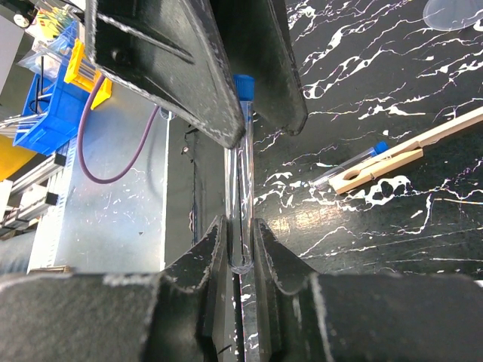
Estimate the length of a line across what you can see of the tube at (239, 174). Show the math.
Actual size ≈ 1.2 cm
Opposite edges: (225, 174), (252, 174)
Size in pixels = 252 − 225 = 27 px
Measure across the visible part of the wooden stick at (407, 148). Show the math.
Actual size ≈ 1.9 cm
Opposite edges: (404, 141), (413, 160)
Size in pixels = √((413 − 404)² + (160 − 141)²) = 21 px
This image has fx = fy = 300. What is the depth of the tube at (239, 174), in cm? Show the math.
Depth = focal length × actual size ÷ size in pixels = 300 × 1.2 ÷ 27 = 13.3 cm
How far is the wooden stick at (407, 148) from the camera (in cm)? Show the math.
Depth = focal length × actual size ÷ size in pixels = 300 × 1.9 ÷ 21 = 27.1 cm
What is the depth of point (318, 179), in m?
0.330
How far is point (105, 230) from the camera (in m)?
0.540
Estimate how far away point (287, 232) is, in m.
0.335
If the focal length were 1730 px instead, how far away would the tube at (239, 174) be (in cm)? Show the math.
Depth = focal length × actual size ÷ size in pixels = 1730 × 1.2 ÷ 27 = 76.9 cm
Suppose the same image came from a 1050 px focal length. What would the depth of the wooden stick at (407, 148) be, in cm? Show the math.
Depth = focal length × actual size ÷ size in pixels = 1050 × 1.9 ÷ 21 = 95.0 cm
